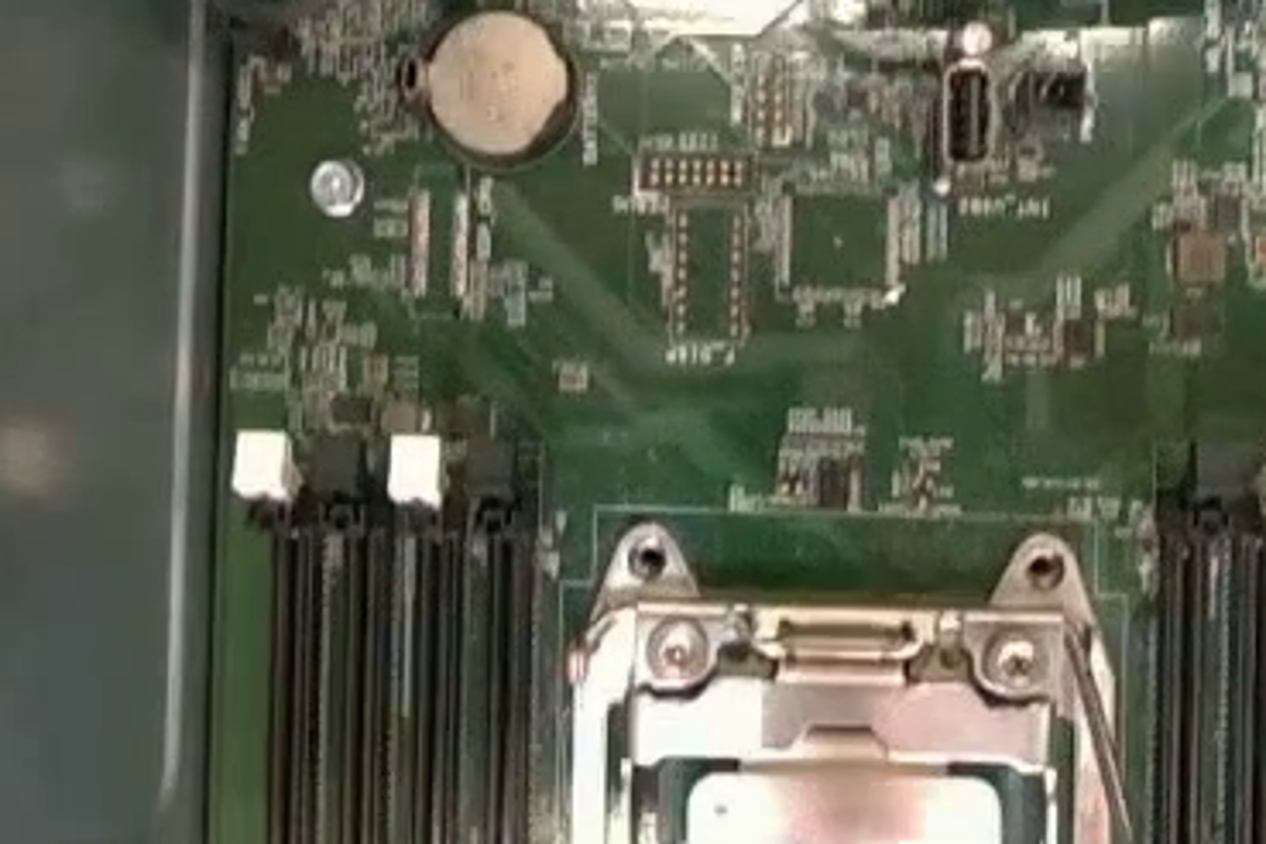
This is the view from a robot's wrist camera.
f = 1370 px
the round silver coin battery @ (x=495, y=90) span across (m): 0.02
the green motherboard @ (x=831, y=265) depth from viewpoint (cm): 19
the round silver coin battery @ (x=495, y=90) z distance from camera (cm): 19
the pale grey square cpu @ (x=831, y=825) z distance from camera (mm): 184
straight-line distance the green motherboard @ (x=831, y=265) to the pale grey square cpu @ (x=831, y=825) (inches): 3
